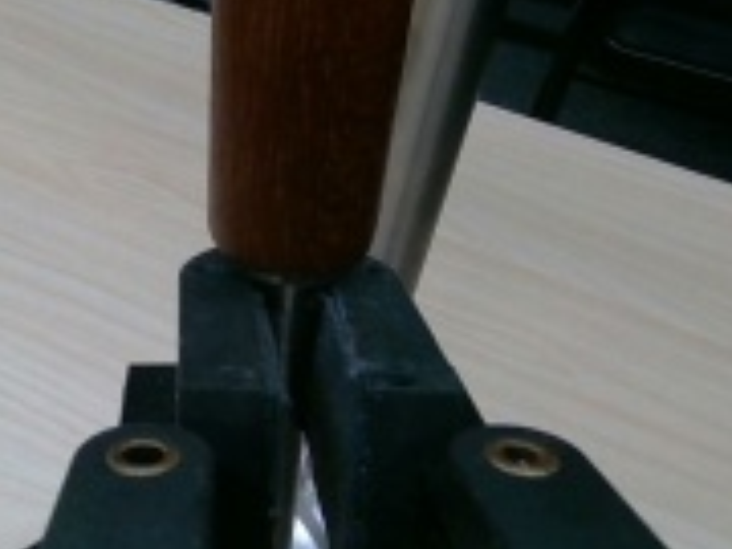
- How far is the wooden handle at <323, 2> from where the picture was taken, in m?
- 0.077 meters
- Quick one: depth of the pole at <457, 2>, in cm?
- 17.5 centimeters
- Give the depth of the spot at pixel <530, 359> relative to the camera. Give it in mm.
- 393 millimeters
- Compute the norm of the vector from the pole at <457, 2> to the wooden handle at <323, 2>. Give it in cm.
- 10.4 centimeters
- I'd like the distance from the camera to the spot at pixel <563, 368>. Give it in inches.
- 15.5 inches
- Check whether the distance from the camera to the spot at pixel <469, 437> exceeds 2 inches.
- yes
